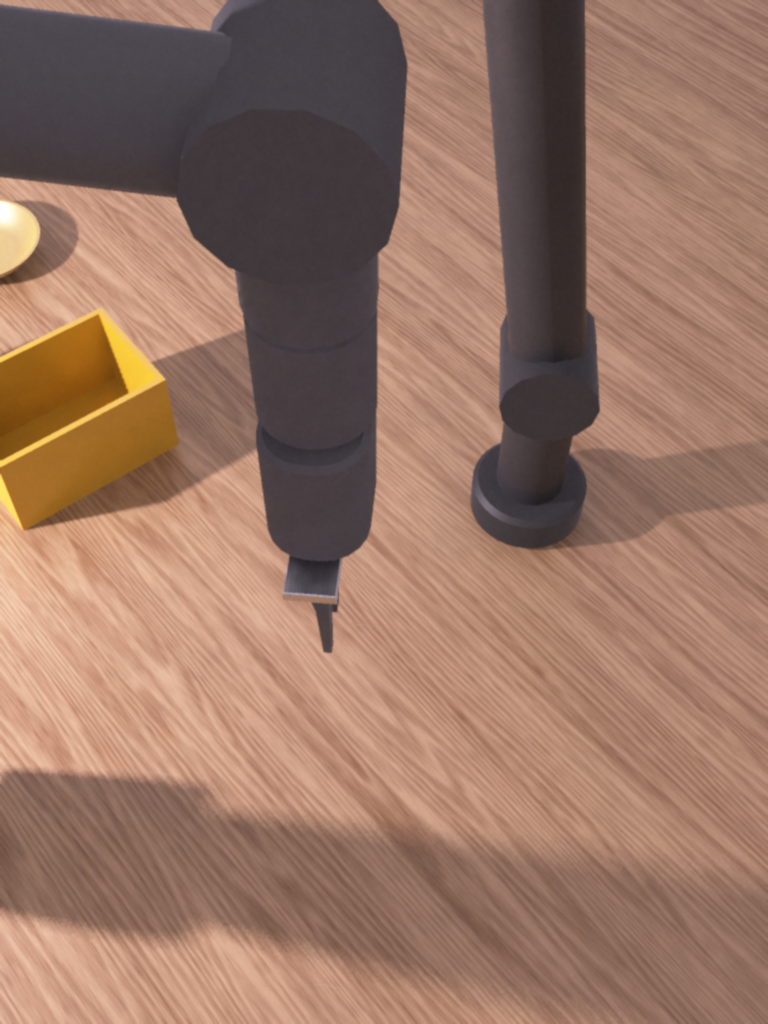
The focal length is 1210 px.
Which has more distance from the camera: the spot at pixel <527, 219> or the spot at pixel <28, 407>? the spot at pixel <28, 407>
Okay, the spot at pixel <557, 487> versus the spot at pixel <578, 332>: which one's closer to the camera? the spot at pixel <578, 332>
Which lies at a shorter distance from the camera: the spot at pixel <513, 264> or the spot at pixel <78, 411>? the spot at pixel <513, 264>
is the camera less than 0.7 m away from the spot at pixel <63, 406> no
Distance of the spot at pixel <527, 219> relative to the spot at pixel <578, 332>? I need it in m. 0.108 m
